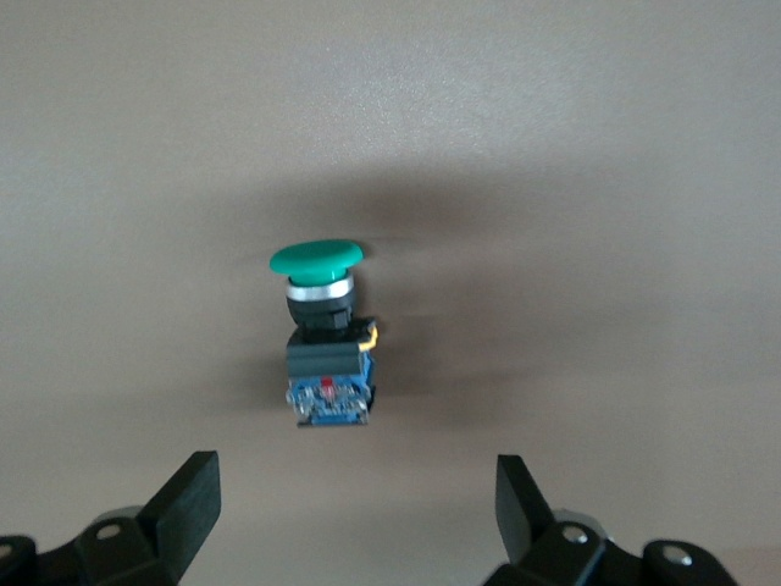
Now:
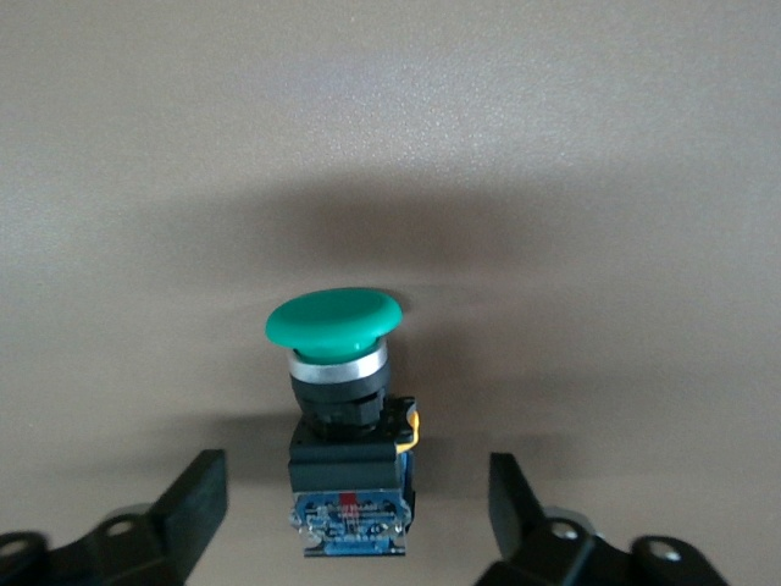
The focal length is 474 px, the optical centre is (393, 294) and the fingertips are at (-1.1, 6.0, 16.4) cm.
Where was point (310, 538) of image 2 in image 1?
[301, 414]
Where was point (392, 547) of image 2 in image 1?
[358, 418]
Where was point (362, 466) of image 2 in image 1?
[336, 359]
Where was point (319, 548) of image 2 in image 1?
[307, 422]
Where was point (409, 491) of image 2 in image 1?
[370, 380]
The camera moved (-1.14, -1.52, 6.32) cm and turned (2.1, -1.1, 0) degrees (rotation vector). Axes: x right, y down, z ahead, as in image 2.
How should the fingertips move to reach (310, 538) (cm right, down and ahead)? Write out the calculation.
Same point in image 1: (301, 414)
Lens distortion: small
Without the rotation = (301, 414) rotated by (-2.1, 1.1, 0) degrees = (310, 432)
Disparity in y = 432 - 538 = -106 px
Pixels from centre = 432 - 294 = 138 px
Depth = (focal length * move down - pixels from centre * move ahead) / disparity = (474 * (-1.52) - 138 * 6.32) / (-106) = (-720.48 - 872.16) / (-106) = -1592.64 / (-106) = 15.0 cm
Right of the camera = (x - centre x) * depth / focal length = (310 - 393) * 15.0 / 474 = -2.6 cm
Down from the camera = (y - centre y) * depth / focal length = (538 - 294) * 15.0 / 474 = 7.7 cm
From the fingertips = (right, down, depth) - fingertips = (-2.6, 7.7, 15.0) - (-1.1, 6.0, 16.4) = (-1.5, 1.7, -1.4) cm
Is that point where the fingertips would close? maybe
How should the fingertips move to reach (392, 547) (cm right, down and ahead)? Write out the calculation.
Same point in image 1: (358, 418)
Lens distortion: small
Without the rotation = (358, 418) rotated by (-2.1, 1.1, 0) degrees = (367, 437)
Disparity in y = 437 - 547 = -110 px
Pixels from centre = 437 - 294 = 143 px
Depth = (focal length * move down - pixels from centre * move ahead) / disparity = (474 * (-1.52) - 143 * 6.32) / (-110) = (-720.48 - 903.76) / (-110) = -1624.24 / (-110) = 14.8 cm
Right of the camera = (x - centre x) * depth / focal length = (392 - 393) * 14.8 / 474 = 0.0 cm
Down from the camera = (y - centre y) * depth / focal length = (547 - 294) * 14.8 / 474 = 7.9 cm
From the fingertips = (right, down, depth) - fingertips = (0.0, 7.9, 14.8) - (-1.1, 6.0, 16.4) = (1.1, 1.9, -1.6) cm
Is that point where the fingertips would close? maybe
